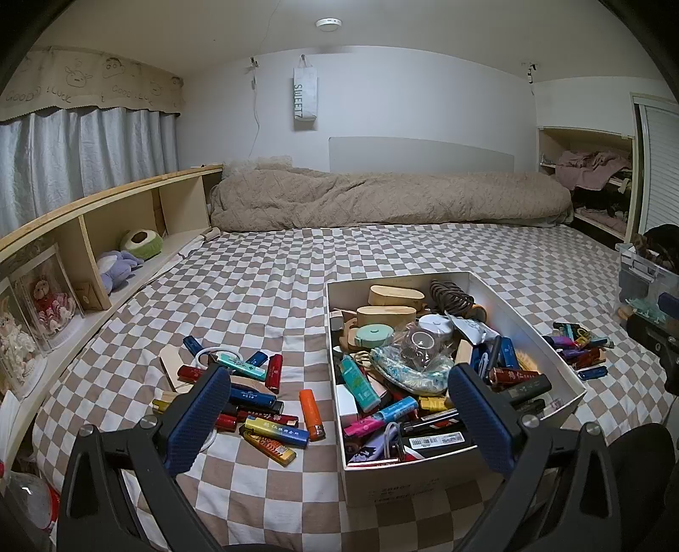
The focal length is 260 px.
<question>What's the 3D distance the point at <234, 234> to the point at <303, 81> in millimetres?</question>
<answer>831</answer>
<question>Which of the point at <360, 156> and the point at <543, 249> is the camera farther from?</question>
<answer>point at <360, 156></answer>
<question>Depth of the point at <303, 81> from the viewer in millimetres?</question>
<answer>962</answer>
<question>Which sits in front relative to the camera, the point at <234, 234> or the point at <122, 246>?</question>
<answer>point at <122, 246></answer>
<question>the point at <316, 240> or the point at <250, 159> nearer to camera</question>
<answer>point at <316, 240></answer>
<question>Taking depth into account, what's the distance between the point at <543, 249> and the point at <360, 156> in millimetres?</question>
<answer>1004</answer>
